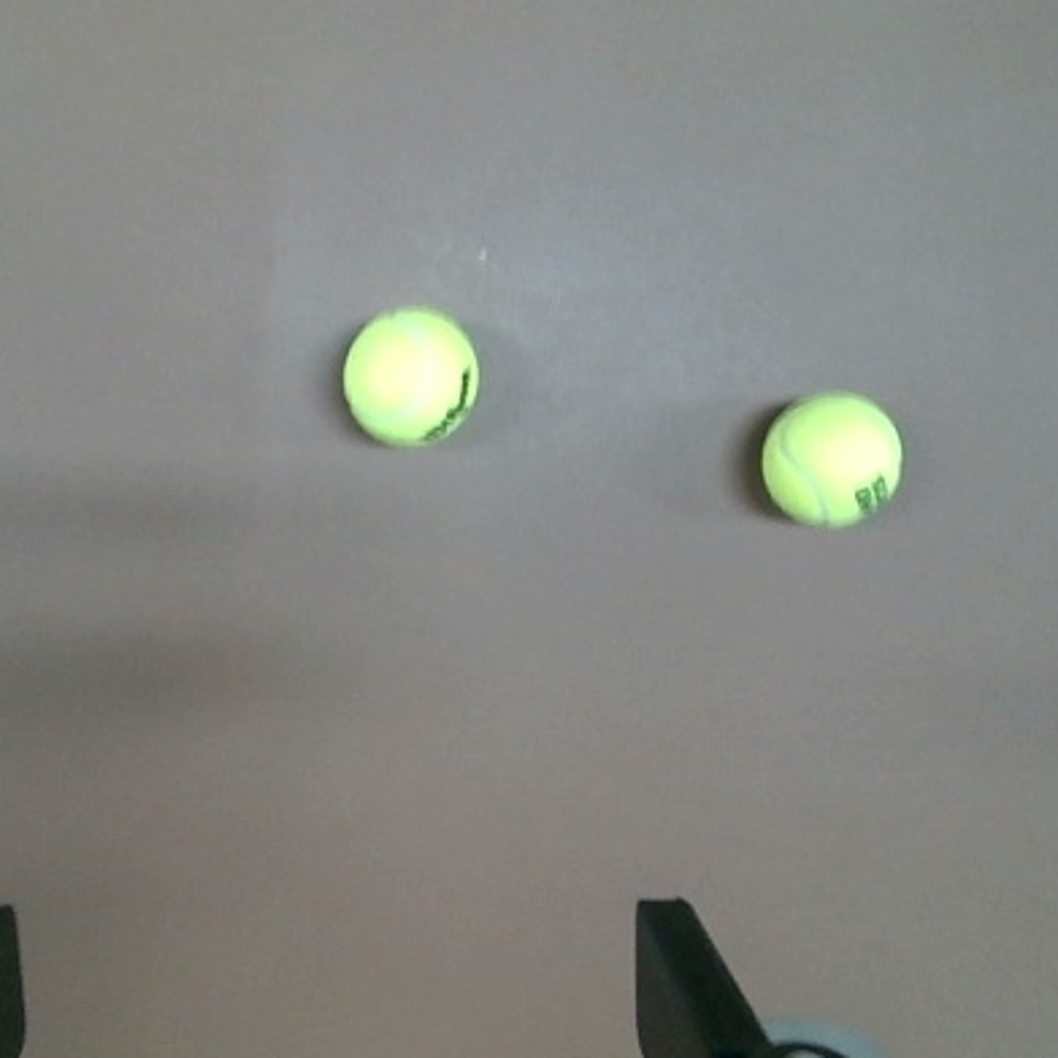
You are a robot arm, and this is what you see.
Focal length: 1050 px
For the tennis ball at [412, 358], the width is 6.6 centimetres.
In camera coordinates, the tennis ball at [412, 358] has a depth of 50.8 centimetres.
